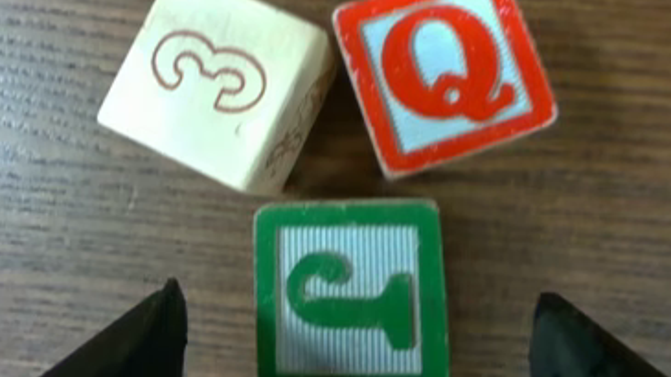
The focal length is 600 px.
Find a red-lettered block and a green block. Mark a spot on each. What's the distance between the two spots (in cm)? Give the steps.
Red-lettered block: at (434, 39), depth ≈ 9.8 cm
Green block: at (350, 273), depth ≈ 9.4 cm
Offset across the image ≈ 4.0 cm
Depth offset = 9.8 − 9.4 = 0.4 cm
Total distance = √(offset across the image² + depth offset²) = √(4.0² + 0.4²) = 4.0 cm
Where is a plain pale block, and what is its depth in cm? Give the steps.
Position in the image: (227, 74)
Opposite edges: (184, 162), (260, 3)
Span in the image = √((260 − 184)² + (162 − 3)²) = 176 px
Actual span ≈ 2.9 cm
Depth = focal length × actual span ÷ span in the image = 600 × 2.9 ÷ 176 = 9.9 cm
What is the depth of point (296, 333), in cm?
9.3
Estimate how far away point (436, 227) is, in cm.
9.4
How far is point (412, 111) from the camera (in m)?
0.097
